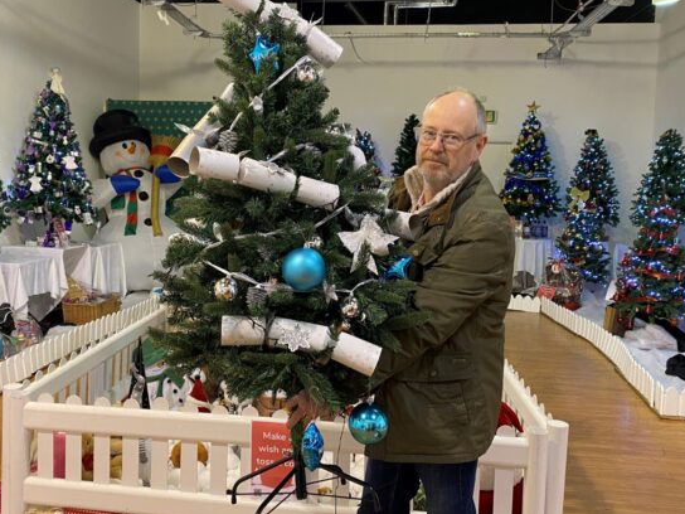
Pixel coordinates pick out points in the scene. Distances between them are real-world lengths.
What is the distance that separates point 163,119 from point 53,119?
7.93 feet

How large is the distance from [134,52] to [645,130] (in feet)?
23.9

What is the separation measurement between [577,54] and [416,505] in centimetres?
861

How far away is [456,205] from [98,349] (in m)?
2.00

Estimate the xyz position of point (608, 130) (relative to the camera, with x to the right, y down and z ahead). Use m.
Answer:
(3.74, -1.78, 9.59)

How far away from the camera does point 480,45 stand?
9511 millimetres

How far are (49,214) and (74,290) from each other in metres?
0.75

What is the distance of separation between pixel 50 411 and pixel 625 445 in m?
3.05

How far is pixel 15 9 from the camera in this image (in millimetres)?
6173

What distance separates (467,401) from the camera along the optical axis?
158cm

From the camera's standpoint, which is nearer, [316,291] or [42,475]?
[316,291]

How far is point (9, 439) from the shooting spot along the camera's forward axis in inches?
82.9

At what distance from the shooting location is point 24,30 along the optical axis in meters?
6.33

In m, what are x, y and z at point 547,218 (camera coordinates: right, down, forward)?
(2.91, -0.55, 9.67)

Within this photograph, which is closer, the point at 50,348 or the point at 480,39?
the point at 50,348

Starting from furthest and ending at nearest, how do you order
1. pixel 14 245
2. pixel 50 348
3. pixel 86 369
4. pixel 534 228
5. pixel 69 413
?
1. pixel 534 228
2. pixel 14 245
3. pixel 50 348
4. pixel 86 369
5. pixel 69 413

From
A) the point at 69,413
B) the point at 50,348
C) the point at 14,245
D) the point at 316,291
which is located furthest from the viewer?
the point at 14,245

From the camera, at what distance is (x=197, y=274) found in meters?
1.51

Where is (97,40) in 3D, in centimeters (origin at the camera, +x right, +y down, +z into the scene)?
(-304, -268, 814)

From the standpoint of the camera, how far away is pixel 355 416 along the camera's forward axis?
149 centimetres

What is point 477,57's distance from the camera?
952 cm

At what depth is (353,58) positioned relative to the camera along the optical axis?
9.59 metres

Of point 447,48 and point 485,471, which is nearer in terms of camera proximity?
point 485,471
